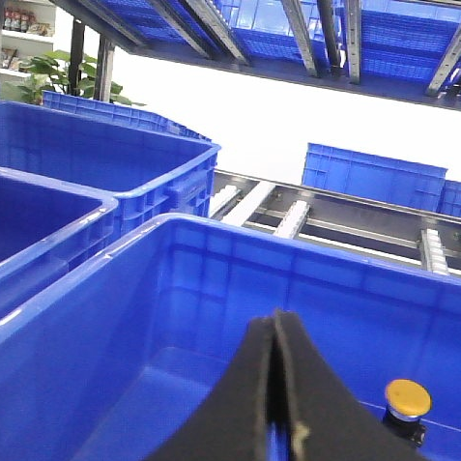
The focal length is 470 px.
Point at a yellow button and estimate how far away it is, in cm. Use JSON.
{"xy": [408, 396], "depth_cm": 40.8}
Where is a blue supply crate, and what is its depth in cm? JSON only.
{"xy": [337, 169], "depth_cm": 150.6}
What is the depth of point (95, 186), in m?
0.85
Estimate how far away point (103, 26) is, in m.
1.80
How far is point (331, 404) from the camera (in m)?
0.07
